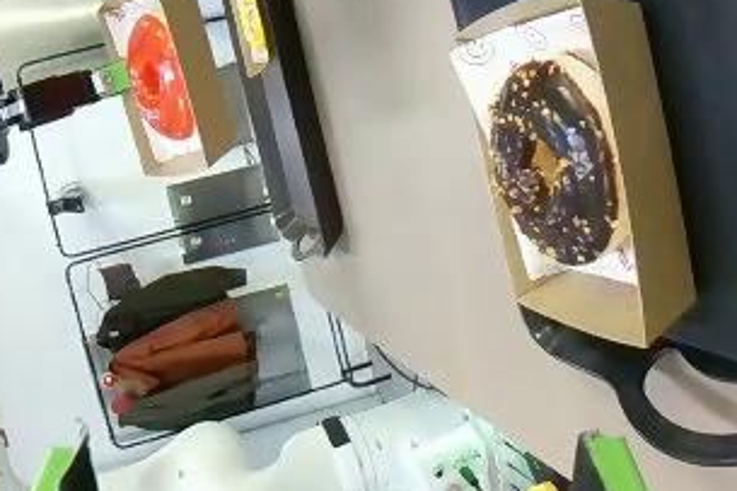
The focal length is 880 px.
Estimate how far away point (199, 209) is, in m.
4.356
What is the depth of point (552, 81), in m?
0.359
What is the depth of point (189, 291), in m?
4.234
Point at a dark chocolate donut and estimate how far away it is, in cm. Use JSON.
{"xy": [552, 158], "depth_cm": 37.4}
